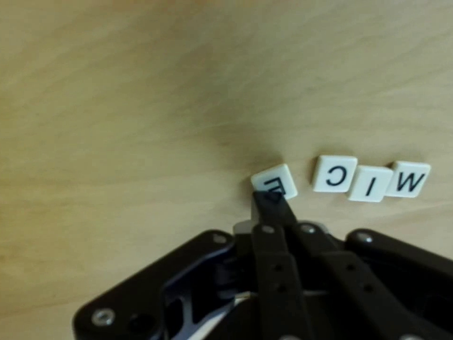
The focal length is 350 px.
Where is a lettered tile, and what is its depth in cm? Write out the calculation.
Location: (336, 166)
Edges: (314, 173), (353, 174)
Size in the image = sqrt((353 - 314)^2 + (174 - 173)^2) = 39 px
Physical size ≈ 1.9 cm
Distance = focal length * physical size / size in the image = 350 * 1.9 / 39 = 17.1 cm
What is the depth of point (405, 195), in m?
0.177
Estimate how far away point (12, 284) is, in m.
0.188
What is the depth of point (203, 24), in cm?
13.2
